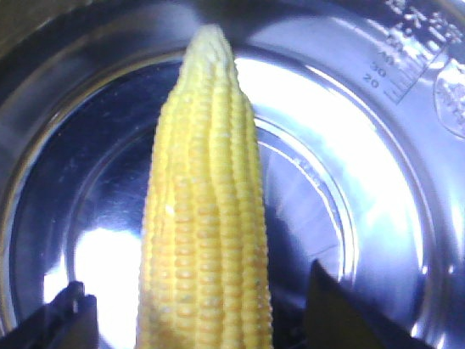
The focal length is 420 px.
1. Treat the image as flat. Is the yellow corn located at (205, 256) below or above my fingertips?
above
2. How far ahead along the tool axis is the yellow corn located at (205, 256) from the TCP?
2.8 cm
